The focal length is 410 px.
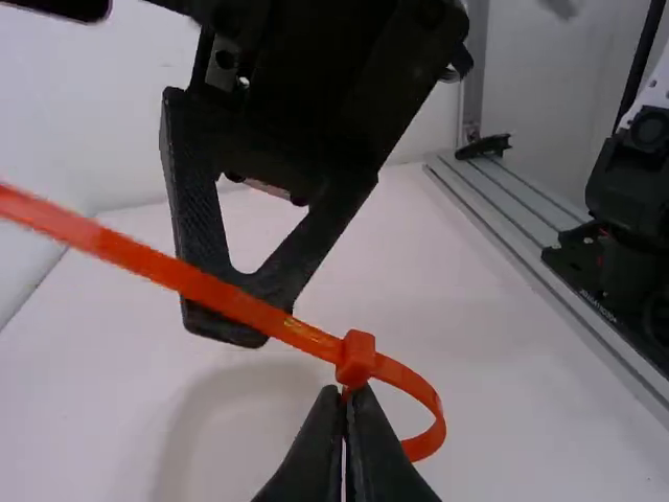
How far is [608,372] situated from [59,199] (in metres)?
0.847

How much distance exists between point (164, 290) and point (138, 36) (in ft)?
1.488

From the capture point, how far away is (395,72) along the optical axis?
0.382ft

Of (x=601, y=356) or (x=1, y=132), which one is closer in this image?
(x=601, y=356)

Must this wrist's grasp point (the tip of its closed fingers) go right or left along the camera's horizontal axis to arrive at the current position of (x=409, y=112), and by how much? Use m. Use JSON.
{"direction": "right", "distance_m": 0.019}

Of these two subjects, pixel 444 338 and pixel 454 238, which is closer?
pixel 444 338

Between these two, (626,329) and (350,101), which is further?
(626,329)

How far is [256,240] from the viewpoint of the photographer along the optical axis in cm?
65.7

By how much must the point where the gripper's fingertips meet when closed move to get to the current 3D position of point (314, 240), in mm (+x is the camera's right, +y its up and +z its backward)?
(-8, 38, -11)

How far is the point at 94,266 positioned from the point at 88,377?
0.259 m

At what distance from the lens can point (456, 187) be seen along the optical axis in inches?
26.86

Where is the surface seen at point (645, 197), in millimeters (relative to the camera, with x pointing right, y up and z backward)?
(226, 43, -303)

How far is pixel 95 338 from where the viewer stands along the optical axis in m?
0.487

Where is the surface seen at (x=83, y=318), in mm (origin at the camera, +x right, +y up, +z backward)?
(-337, -82, -523)

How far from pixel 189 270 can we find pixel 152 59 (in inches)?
31.03

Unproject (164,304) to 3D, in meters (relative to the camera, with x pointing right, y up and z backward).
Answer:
(-0.233, -0.065, -0.529)

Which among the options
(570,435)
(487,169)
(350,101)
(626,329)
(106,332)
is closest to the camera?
(350,101)

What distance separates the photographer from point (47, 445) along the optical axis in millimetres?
367

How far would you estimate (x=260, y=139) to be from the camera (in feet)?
0.384

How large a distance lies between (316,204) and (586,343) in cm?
38.7

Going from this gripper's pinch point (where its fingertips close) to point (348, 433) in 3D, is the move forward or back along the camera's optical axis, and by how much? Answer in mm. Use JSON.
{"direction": "back", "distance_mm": 20}

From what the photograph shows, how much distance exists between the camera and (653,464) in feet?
0.974

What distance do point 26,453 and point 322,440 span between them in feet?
1.419

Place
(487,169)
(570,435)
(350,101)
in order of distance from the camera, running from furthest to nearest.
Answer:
1. (487,169)
2. (570,435)
3. (350,101)

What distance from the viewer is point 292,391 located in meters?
0.388

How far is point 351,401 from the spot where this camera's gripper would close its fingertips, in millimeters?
15

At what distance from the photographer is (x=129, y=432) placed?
369mm
